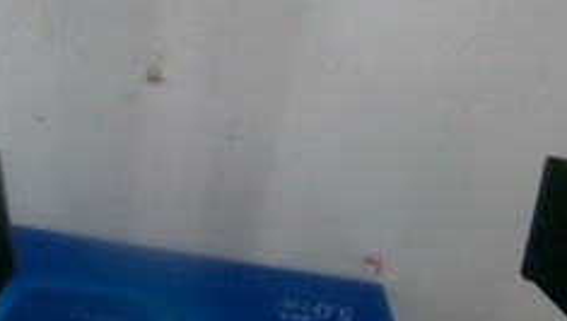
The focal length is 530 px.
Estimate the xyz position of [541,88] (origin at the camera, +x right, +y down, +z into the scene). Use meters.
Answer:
(0.105, -0.030, 0.230)

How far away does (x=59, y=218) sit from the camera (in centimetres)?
24.7

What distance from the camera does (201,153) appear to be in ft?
0.775

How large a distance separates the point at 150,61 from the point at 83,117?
0.136 ft

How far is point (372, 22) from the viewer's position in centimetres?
21.7

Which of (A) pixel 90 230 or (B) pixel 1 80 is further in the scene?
(A) pixel 90 230

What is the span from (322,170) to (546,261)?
153 mm

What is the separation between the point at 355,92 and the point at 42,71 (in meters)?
0.137

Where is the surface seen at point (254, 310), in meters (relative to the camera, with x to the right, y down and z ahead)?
(-0.013, 0.064, 0.224)

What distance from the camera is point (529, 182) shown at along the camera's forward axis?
0.246 m

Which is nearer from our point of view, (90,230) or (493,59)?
(493,59)

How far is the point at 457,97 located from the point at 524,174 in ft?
0.159

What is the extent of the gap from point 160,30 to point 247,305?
4.83 inches

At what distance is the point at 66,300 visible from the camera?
0.667 ft

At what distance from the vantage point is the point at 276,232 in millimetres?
253

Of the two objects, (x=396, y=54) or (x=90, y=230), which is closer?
(x=396, y=54)

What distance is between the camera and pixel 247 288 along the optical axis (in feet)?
0.782

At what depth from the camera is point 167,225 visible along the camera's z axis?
250 millimetres

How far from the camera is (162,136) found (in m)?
0.233

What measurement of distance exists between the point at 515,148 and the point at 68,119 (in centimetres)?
19.7

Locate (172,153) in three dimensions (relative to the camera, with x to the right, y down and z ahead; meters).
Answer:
(-0.051, -0.003, 0.236)
